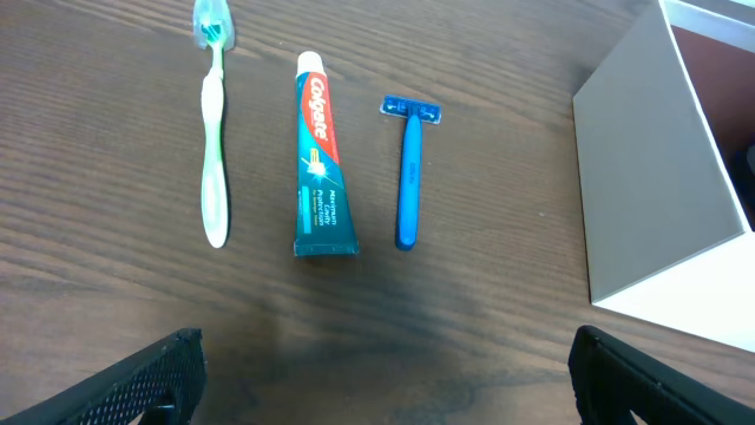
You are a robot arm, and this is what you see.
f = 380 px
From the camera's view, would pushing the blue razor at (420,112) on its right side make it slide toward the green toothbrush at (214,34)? Yes.
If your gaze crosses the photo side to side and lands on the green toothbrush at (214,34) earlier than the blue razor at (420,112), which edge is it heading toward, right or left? Right.
